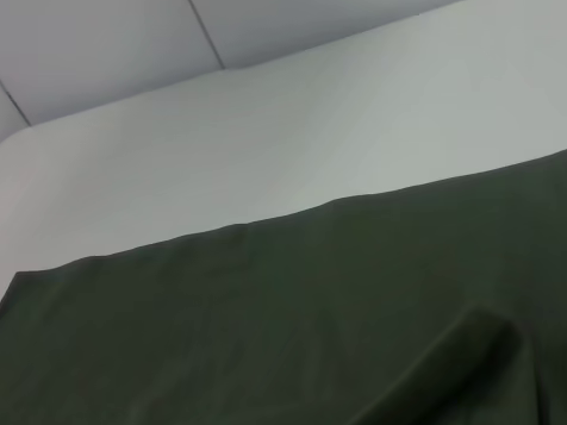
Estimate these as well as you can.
From the lens, pixel <238, 310> is about 20 inches away.
Of pixel <151, 144> and pixel <32, 79>, the more remote from the camera is pixel <32, 79>.
Of pixel <141, 360> and pixel <405, 398>, the one with the larger depth is pixel <141, 360>.
Pixel <384, 112> is at a depth of 26 inches.
Pixel <255, 130> lies at roughly 30 inches from the camera.
The 3D distance between pixel <405, 398> and pixel <151, 144> comes to 23 inches.
